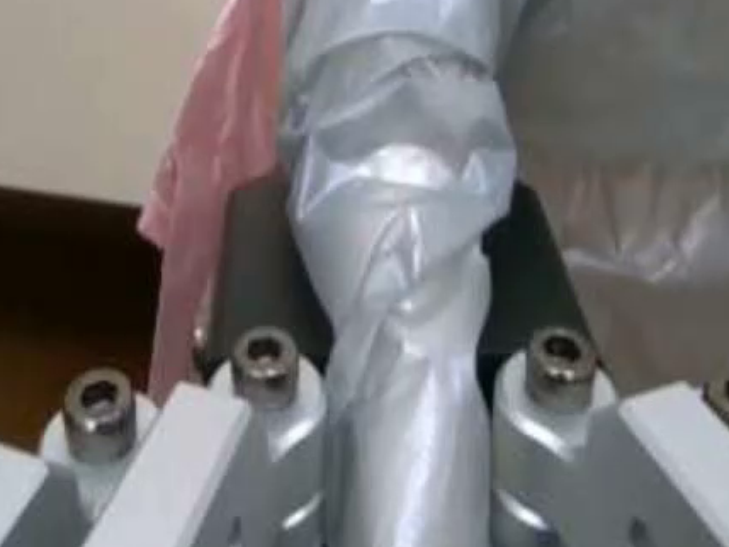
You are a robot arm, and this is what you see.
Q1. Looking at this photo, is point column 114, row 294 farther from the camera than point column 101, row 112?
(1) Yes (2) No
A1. (1)

